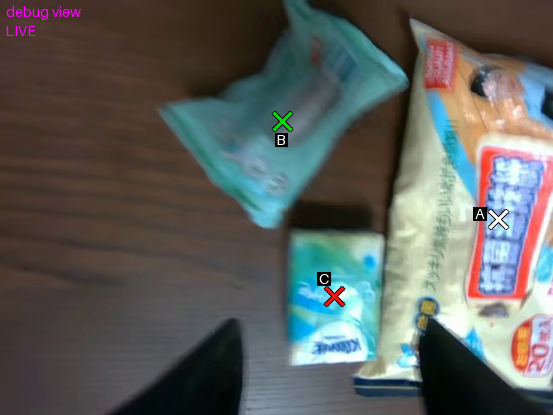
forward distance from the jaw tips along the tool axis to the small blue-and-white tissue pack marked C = 9.0cm
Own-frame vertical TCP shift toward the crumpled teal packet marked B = up
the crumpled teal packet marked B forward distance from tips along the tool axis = 11.4cm
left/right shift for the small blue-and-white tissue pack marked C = right 0.5cm
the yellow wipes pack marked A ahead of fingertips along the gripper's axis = 11.4cm
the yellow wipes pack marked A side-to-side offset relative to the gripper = right 9.6cm
